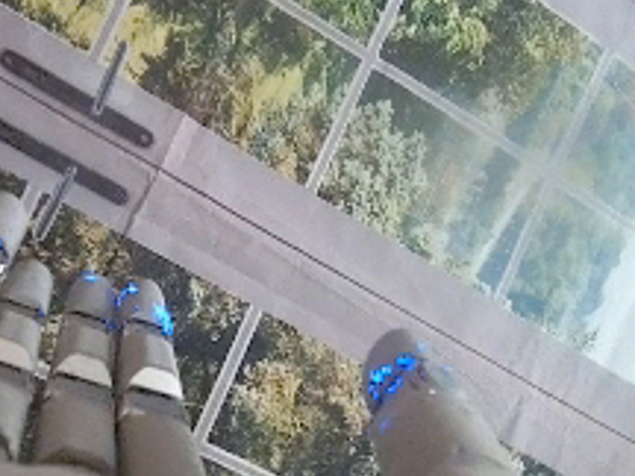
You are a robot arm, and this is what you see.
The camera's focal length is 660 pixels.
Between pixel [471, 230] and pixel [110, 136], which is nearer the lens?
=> pixel [110, 136]
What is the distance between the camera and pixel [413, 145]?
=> 23.4 inches
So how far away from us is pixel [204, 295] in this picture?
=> 20.5 inches
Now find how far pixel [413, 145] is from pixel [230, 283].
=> 7.5 inches
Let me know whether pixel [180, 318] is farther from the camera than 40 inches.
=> nope
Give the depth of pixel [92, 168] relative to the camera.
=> 19.2 inches
